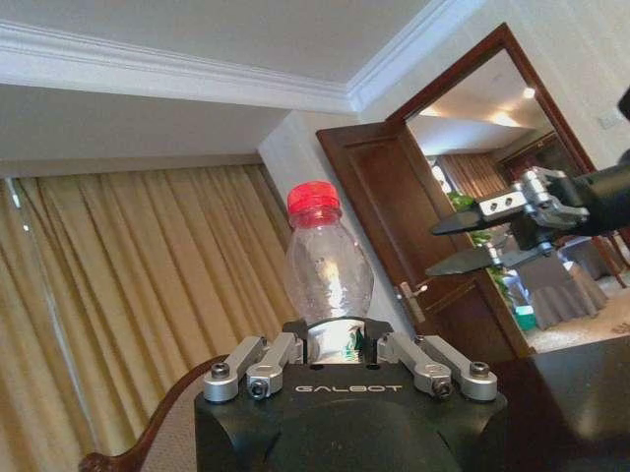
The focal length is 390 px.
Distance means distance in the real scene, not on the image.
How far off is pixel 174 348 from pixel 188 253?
60.7cm

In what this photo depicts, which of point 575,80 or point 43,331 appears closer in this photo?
point 43,331

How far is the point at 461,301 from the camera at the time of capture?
90.85 inches

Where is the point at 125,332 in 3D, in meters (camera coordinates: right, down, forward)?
(-1.000, 0.482, 2.018)

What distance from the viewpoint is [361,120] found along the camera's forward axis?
291.7 cm

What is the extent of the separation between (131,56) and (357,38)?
1364 millimetres

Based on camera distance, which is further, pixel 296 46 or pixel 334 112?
pixel 334 112

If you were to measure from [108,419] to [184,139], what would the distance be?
1.49 m

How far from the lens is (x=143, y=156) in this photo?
2203 mm

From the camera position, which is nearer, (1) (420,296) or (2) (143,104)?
(2) (143,104)

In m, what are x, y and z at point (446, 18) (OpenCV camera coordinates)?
(0.808, -1.390, 2.396)

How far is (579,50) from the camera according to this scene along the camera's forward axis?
2012 millimetres

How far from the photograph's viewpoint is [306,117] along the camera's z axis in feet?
8.09

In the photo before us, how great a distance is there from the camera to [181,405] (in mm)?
1520

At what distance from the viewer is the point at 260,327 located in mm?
2567

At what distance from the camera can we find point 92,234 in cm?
212.2

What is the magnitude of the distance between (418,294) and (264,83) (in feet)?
5.05

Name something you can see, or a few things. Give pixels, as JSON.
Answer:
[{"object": "bottle", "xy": [326, 263]}]
